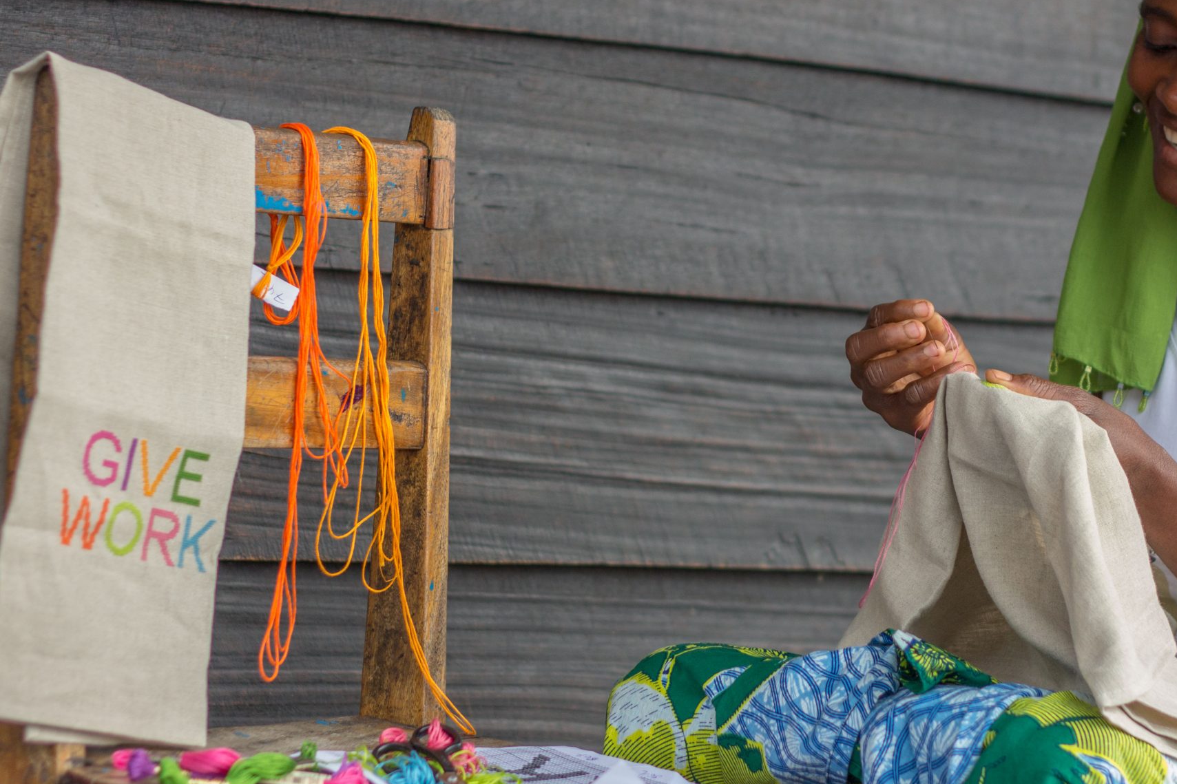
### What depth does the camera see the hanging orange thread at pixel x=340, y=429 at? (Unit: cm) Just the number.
161

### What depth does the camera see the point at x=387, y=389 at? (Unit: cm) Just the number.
163

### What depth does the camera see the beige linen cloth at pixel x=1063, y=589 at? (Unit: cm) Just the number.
150

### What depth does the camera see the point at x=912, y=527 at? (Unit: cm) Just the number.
162

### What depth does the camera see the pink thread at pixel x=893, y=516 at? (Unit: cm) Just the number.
164

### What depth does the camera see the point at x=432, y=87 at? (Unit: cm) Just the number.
197

